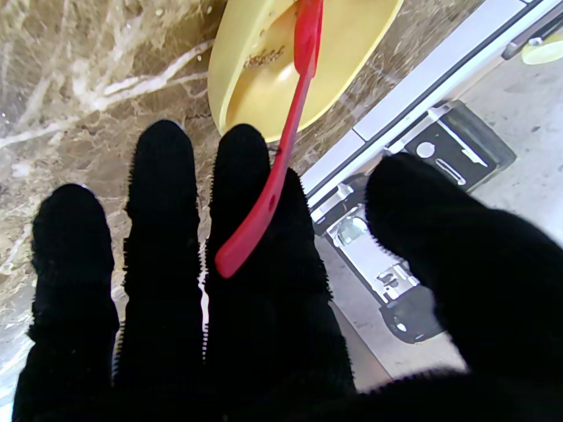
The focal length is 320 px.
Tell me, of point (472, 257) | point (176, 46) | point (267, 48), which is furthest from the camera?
point (267, 48)

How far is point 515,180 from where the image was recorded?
41.1 cm

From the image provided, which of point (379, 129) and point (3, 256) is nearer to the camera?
point (3, 256)

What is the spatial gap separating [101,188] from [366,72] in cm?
24.5

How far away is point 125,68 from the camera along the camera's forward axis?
0.126m

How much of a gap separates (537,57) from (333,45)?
0.386 m

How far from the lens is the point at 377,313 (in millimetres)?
467

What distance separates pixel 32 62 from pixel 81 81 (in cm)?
1.9

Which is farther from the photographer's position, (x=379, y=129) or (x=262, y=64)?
(x=379, y=129)

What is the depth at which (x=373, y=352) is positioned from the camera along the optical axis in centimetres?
46.5

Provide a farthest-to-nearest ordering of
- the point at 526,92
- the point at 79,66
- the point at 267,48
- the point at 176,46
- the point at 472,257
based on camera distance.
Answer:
the point at 526,92, the point at 267,48, the point at 176,46, the point at 79,66, the point at 472,257

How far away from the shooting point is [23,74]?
100 mm

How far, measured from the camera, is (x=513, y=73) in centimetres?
42.6

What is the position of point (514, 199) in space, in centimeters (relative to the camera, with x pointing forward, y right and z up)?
(40.9, 26.9, 1.3)

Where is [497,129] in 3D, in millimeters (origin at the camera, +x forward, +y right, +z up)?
(425, 261, 99)

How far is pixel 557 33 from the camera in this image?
415 mm

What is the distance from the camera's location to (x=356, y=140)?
47.7 cm

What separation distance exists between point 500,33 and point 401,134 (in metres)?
0.165

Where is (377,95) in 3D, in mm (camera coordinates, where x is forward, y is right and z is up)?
(367, 104, 127)

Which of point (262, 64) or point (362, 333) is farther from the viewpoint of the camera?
point (362, 333)

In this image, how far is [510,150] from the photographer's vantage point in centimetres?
41.5

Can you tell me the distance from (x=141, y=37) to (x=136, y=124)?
4.6cm

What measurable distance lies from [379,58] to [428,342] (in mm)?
348
